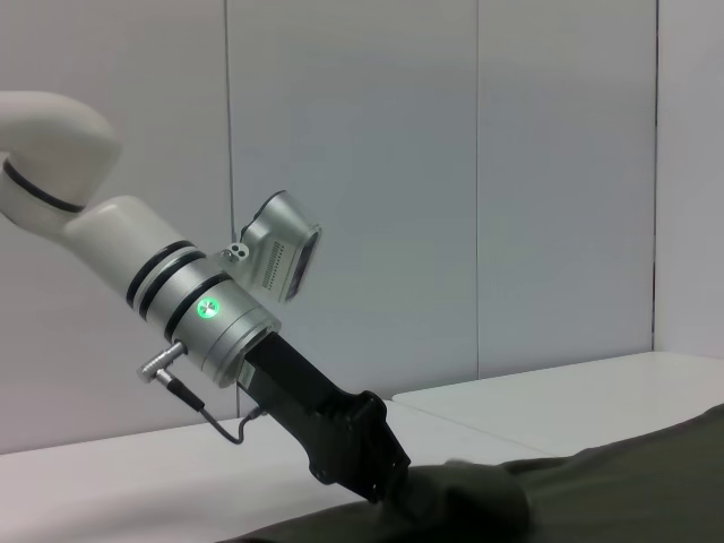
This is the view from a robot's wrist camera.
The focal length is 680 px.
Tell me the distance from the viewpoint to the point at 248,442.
Looks like 74.6 cm.
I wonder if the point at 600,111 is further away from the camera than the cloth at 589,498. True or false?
true
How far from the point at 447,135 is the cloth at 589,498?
~60.1 cm
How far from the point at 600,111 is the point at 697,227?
approx 26.2 cm
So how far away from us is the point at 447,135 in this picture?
101.1 cm from the camera.
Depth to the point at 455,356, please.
Looks like 104.5 cm.
